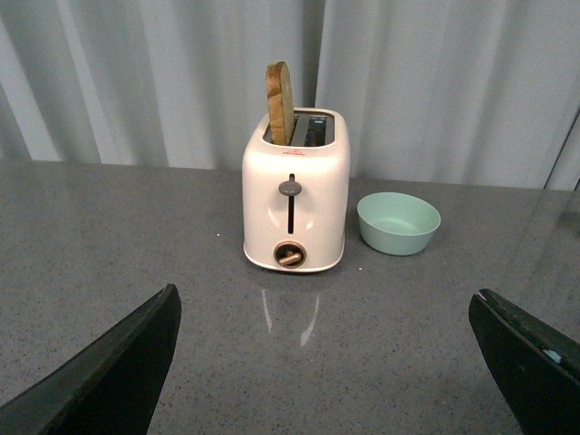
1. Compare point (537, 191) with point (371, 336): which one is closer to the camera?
I'd say point (371, 336).
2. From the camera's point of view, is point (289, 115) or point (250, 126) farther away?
The farther one is point (250, 126).
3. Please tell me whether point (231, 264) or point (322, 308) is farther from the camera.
Farther: point (231, 264)
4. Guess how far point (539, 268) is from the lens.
Approximately 0.50 metres.
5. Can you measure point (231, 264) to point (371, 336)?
Looks like 0.21 metres.
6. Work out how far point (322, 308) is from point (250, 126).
Just about 0.41 metres.
